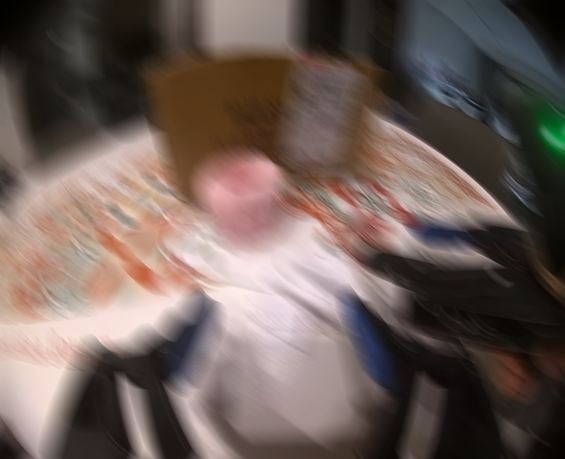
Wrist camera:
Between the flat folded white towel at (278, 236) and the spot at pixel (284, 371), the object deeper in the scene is the flat folded white towel at (278, 236).
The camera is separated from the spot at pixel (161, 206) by 22.2 cm.
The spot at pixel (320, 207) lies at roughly 21.9 cm from the camera.
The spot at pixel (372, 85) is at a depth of 17.4 cm.
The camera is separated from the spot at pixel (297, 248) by 17.7 cm.
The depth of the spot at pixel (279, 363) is 11.9 cm.
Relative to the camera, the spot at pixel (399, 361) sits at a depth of 6.4 cm.
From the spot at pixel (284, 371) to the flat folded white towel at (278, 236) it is 10.9 cm.
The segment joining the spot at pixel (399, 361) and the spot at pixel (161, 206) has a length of 25.5 cm.
